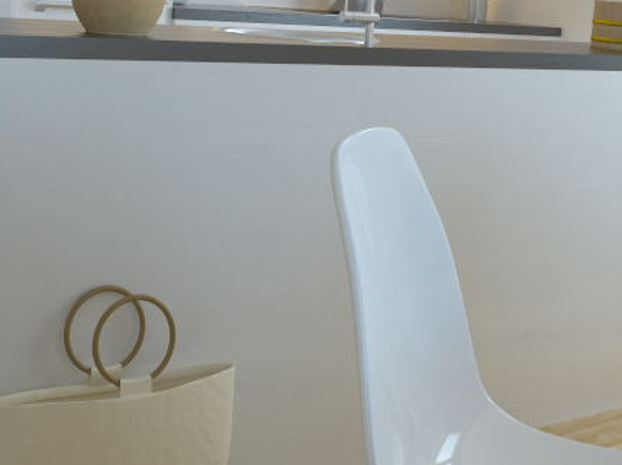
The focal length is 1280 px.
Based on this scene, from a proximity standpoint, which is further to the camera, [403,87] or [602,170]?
[602,170]

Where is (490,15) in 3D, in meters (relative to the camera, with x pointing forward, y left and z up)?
(6.02, -0.86, 1.03)

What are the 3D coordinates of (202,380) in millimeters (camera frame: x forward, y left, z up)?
(2474, 203, -275)

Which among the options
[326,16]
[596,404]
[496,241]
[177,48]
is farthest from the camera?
[326,16]

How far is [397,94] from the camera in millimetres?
2795

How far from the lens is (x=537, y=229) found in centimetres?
315

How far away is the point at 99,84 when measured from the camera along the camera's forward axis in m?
2.36

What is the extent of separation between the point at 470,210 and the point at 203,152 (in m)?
0.76

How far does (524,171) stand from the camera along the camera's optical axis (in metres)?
3.08

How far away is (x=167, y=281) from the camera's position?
100 inches

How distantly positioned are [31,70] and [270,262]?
672 mm

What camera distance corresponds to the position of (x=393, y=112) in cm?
280

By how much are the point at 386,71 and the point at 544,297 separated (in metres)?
0.80

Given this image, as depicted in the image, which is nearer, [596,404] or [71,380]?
[71,380]

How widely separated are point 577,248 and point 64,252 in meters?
1.42

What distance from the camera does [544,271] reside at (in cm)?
320

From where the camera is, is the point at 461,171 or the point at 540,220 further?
the point at 540,220

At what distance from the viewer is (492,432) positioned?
5.94 ft

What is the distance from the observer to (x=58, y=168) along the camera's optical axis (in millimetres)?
2349

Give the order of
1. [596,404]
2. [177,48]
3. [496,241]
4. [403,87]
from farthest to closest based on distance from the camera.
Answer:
[596,404], [496,241], [403,87], [177,48]

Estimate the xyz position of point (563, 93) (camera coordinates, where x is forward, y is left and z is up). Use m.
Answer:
(3.11, -0.62, 0.34)

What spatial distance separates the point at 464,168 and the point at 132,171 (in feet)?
2.84

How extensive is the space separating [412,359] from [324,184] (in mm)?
1050
